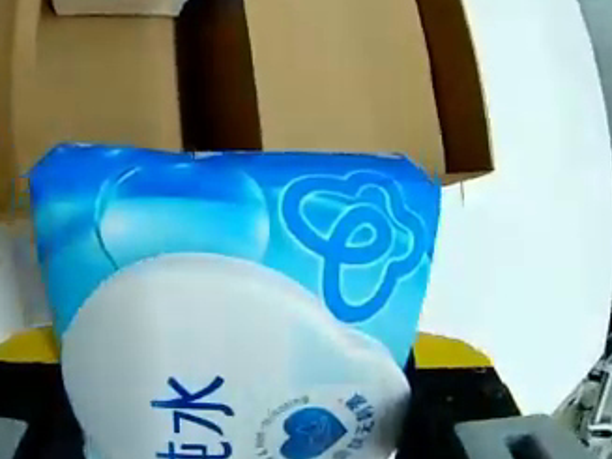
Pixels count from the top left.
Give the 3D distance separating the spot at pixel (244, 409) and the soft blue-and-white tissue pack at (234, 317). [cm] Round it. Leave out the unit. 2
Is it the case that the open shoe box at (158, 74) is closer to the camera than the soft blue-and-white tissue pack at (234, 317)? No
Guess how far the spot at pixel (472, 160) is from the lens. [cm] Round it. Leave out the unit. 25
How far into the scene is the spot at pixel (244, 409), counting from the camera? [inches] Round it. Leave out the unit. 3
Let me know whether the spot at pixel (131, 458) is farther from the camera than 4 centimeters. Yes
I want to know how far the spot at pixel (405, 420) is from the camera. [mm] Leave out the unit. 81
